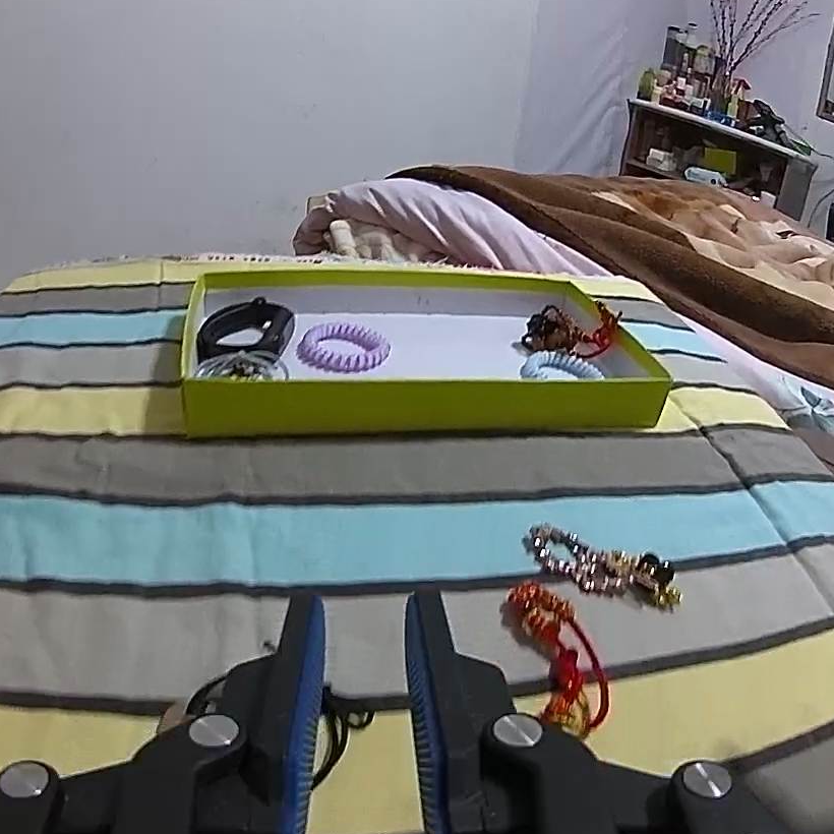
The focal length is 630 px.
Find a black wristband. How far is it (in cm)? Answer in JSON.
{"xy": [271, 319], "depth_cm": 40.4}
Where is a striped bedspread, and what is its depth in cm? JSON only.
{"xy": [34, 568], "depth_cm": 22.8}
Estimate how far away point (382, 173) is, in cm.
157.4
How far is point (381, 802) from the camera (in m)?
0.169
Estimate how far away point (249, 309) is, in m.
0.400
